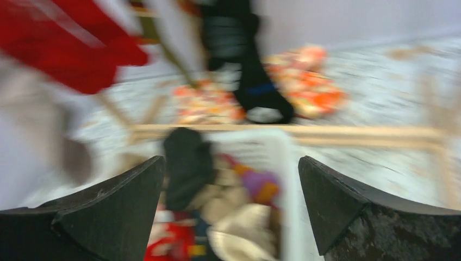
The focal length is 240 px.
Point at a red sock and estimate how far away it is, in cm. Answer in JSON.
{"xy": [36, 41], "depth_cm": 33.0}
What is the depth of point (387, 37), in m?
0.507
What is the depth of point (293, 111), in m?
0.403
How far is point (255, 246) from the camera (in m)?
0.238
